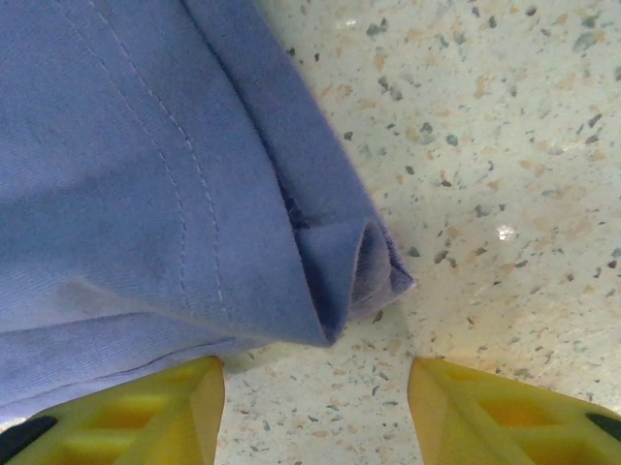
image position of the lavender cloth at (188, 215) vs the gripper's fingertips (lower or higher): Higher
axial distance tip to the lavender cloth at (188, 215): 0.5 centimetres
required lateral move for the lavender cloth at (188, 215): Left
